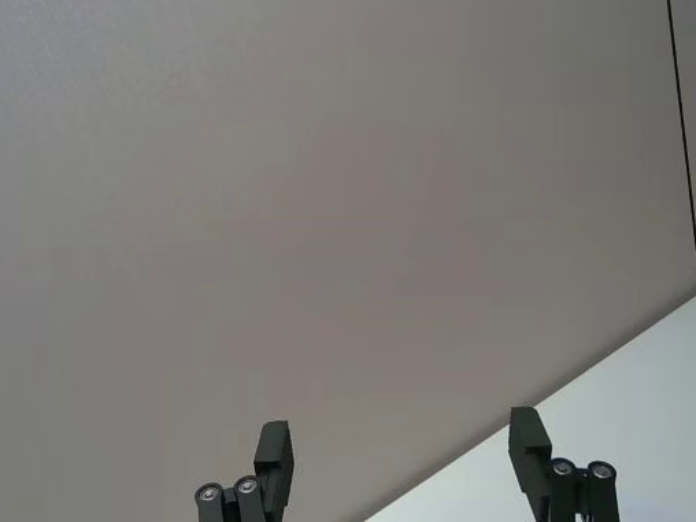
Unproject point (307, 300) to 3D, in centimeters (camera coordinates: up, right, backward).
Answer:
(-2.6, -2.6, -35.3)

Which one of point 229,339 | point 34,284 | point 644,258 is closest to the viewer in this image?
point 34,284

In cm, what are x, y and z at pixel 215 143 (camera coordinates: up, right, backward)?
(6.8, -7.6, -31.4)

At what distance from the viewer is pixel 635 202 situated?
48.4 cm

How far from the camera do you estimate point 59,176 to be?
11.09 inches

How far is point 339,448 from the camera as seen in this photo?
1.238ft

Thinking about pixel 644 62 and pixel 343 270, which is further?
pixel 644 62

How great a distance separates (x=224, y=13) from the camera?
306 mm

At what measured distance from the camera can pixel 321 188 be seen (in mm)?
346

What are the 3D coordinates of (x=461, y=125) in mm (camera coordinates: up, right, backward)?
(99, 82, -387)

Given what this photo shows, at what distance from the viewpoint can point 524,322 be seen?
441 mm

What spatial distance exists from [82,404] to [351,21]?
27.7 centimetres

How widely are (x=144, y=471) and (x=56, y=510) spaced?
1.83 inches

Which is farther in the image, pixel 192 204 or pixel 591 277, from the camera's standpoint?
pixel 591 277

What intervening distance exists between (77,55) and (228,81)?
0.077 meters

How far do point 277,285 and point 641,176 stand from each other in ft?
1.173

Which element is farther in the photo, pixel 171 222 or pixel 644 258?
pixel 644 258

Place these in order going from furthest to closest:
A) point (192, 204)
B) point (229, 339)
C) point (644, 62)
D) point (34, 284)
point (644, 62) → point (229, 339) → point (192, 204) → point (34, 284)

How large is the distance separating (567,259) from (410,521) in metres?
0.246

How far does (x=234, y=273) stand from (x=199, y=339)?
4.4 centimetres

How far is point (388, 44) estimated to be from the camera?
1.159 feet

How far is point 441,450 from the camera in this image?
0.418 meters

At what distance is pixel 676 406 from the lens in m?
0.401
